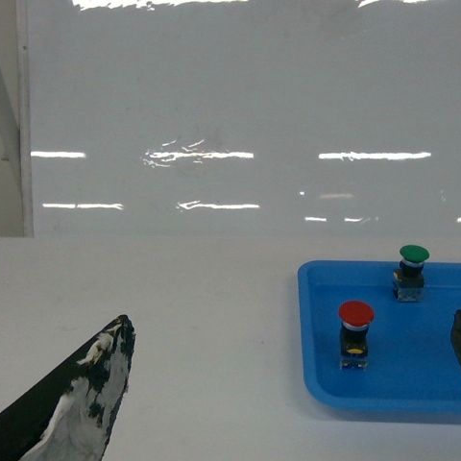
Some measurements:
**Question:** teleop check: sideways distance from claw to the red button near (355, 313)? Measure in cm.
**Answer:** From here, 9.2 centimetres right.

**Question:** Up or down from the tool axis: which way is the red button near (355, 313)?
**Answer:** Shift down.

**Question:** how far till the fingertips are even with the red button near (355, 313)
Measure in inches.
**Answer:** Looks like 9.5 inches.

